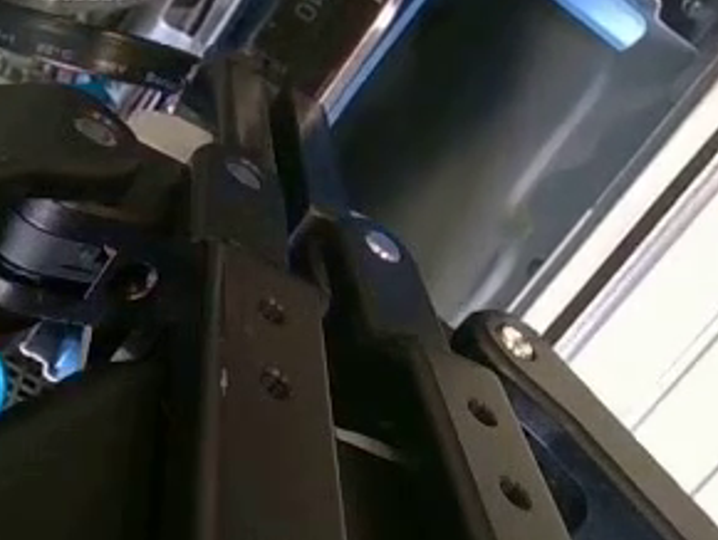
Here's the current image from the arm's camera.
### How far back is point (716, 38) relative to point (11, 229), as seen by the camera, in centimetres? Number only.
6.0

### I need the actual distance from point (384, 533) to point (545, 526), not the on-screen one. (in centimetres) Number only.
1.3

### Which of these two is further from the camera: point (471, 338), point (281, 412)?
point (471, 338)

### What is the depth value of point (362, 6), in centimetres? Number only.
16.3

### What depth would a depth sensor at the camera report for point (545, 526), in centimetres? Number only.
8.8

